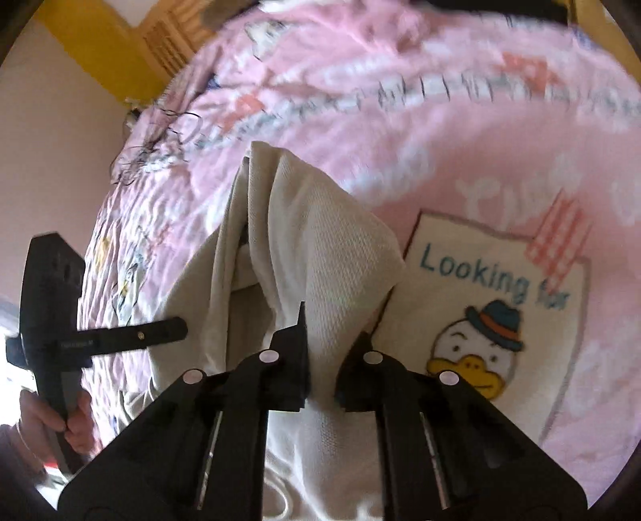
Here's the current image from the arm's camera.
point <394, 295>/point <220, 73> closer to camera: point <394, 295>
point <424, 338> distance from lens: 0.168 m
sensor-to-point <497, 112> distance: 0.213 m
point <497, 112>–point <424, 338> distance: 0.282 m
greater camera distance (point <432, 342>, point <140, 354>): point <140, 354>
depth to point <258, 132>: 0.376 m
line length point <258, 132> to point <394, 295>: 0.342 m
